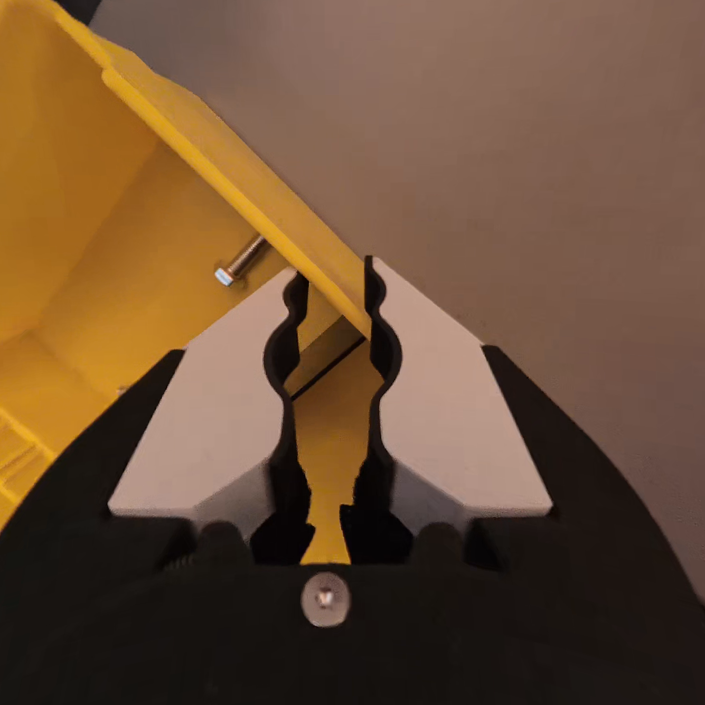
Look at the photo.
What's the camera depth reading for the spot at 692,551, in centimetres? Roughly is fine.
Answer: about 27 centimeters
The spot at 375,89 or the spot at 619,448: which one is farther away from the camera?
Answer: the spot at 619,448
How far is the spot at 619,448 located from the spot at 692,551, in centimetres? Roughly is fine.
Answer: about 8 centimeters
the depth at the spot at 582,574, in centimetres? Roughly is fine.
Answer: about 6 centimeters
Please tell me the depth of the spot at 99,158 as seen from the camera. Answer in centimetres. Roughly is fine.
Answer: about 18 centimeters
